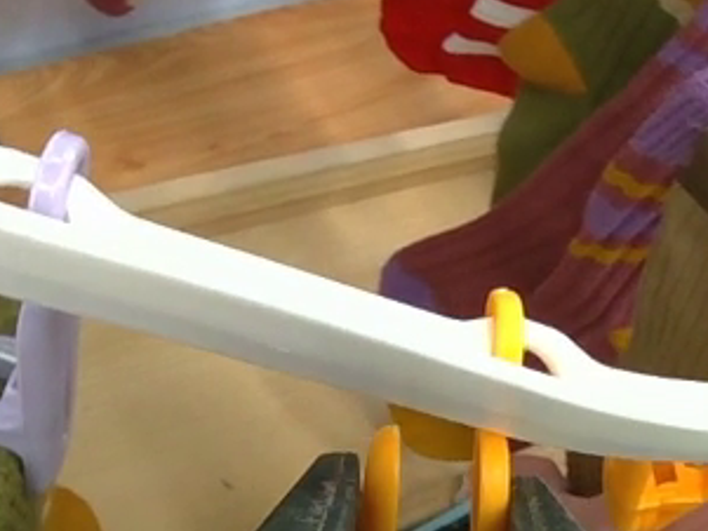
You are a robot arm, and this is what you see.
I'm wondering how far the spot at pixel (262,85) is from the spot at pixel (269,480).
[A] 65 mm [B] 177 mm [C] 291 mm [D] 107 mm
[C]
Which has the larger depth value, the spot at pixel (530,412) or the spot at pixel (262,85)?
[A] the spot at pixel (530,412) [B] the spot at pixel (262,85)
[B]
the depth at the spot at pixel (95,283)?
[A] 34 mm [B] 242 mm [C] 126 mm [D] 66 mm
[C]
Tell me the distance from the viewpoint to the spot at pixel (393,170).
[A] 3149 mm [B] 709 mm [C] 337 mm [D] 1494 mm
[B]
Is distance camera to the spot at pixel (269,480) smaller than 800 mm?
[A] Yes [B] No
[A]
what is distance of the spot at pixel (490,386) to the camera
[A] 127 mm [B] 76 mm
[A]
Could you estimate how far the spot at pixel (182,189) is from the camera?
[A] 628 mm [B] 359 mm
[A]
